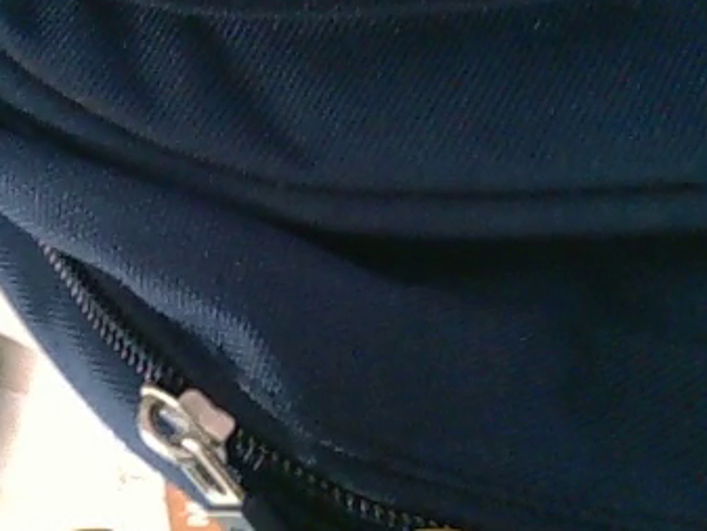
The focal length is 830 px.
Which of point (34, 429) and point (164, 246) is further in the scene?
point (34, 429)

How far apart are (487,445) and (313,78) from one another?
1.76 inches

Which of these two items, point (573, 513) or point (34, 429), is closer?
point (573, 513)

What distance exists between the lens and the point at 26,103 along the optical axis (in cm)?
9.0

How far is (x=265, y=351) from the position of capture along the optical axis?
89 mm

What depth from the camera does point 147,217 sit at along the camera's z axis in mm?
88

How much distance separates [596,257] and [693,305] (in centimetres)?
1.2

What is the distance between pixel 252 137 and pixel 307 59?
0.010 meters

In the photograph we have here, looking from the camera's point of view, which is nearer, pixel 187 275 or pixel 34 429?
pixel 187 275

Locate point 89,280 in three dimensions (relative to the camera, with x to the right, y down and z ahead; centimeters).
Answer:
(-3.1, 0.2, 9.6)

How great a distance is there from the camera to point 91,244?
0.287 ft

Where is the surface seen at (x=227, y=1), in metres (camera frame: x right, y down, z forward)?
(-0.013, -0.027, 0.084)

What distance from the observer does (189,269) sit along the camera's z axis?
0.088m

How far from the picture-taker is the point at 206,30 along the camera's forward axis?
0.088m

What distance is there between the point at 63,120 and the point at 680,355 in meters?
0.074

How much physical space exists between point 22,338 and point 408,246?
0.140 m

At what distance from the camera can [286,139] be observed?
0.293ft

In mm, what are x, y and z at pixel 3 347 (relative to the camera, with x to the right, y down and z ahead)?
(-89, 21, 201)

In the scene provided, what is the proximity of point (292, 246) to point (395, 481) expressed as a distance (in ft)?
0.095

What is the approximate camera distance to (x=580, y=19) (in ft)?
0.276

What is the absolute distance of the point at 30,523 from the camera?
205 mm
